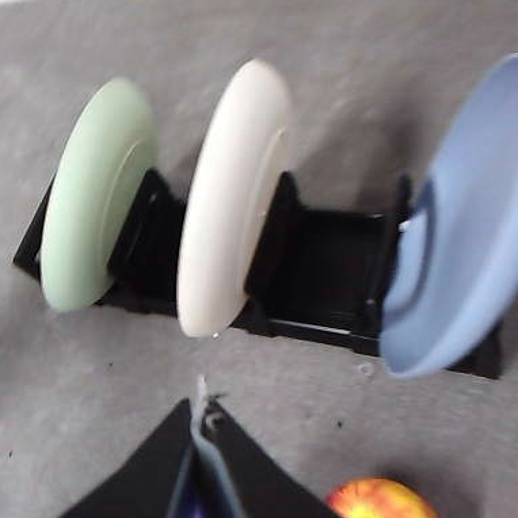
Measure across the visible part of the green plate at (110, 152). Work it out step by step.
Real size ≈ 17.9 cm
Edges: (55, 308), (134, 85)
Apparent size = sqrt((134 - 55)^2 + (308 - 85)^2) = 237 px
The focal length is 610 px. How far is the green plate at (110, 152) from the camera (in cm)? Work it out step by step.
Depth = focal length * real size / apparent size = 610 * 17.9 / 237 = 46.1 cm
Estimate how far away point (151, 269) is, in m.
0.561
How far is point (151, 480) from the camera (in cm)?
9.3
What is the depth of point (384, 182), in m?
0.520
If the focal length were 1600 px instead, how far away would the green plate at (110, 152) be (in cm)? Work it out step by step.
Depth = focal length * real size / apparent size = 1600 * 17.9 / 237 = 120.8 cm
